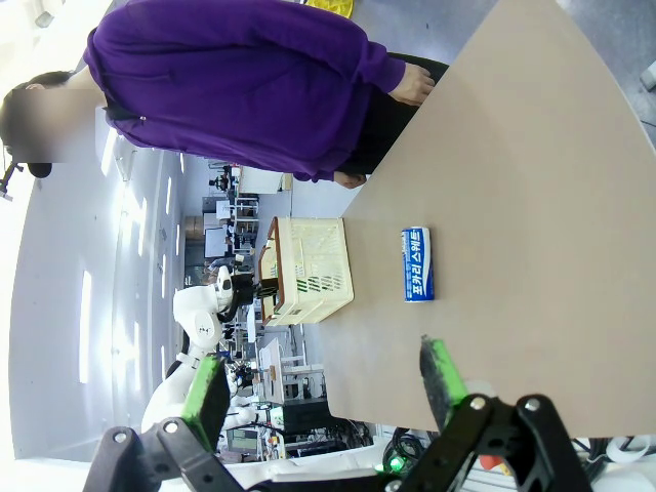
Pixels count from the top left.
(1) How much is the distance from the basket located at (303, 255) to the blue can located at (417, 260) in cm? Round it. Number only.
Solution: 32
(2) Between the basket located at (303, 255) and the blue can located at (417, 260), which is nearer the lens?
Solution: blue can
(3) What's the end-to-end length of the blue can located at (417, 260) in cm? Round it. Number only.
Solution: 12
